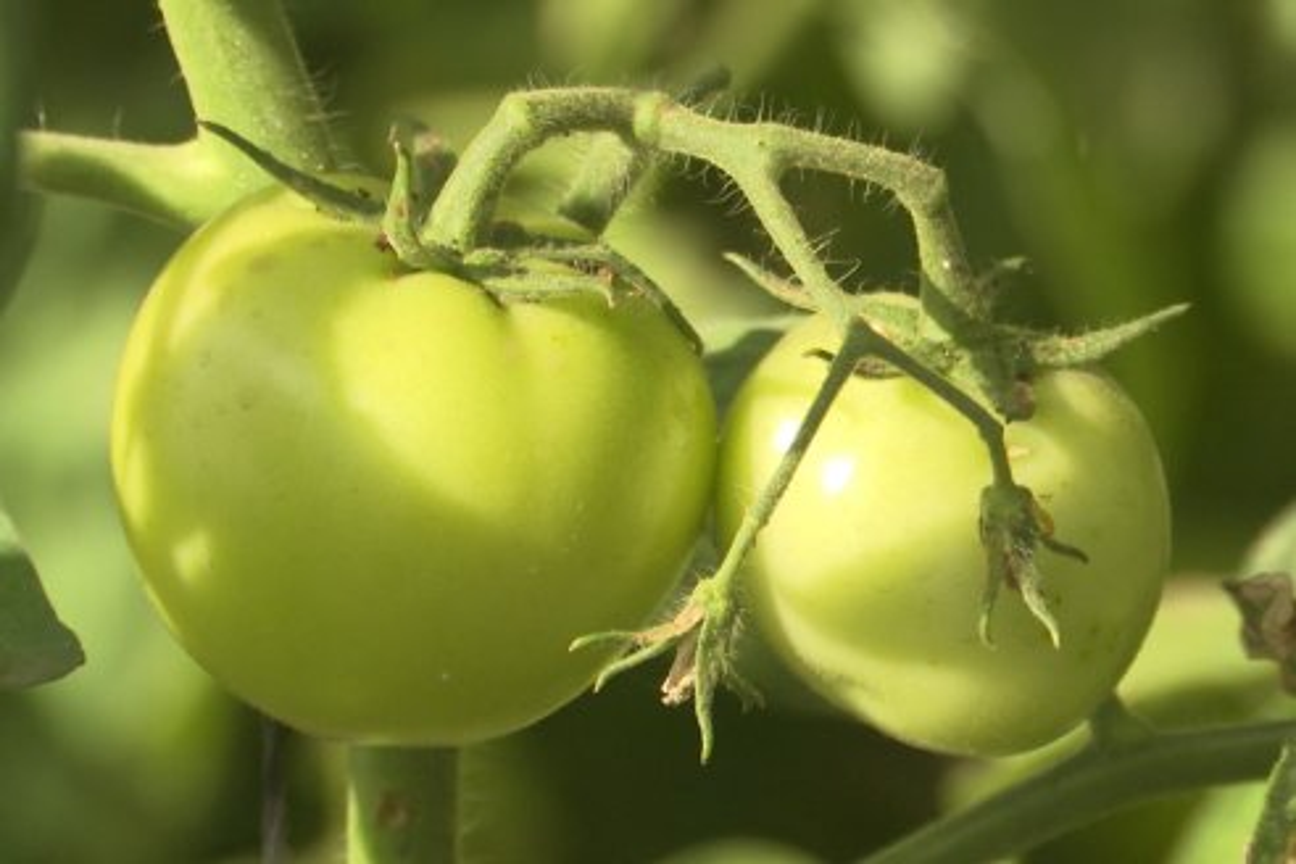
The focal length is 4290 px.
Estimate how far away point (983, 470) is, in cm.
46.7
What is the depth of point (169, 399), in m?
0.460
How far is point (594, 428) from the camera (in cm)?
46.2
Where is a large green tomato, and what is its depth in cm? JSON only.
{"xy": [401, 478], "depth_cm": 45.4}
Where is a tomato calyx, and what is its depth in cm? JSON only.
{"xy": [486, 262], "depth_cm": 46.6}
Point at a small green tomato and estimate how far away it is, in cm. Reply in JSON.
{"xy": [923, 551], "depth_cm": 46.7}
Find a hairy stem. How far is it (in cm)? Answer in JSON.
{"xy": [738, 162], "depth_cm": 45.9}
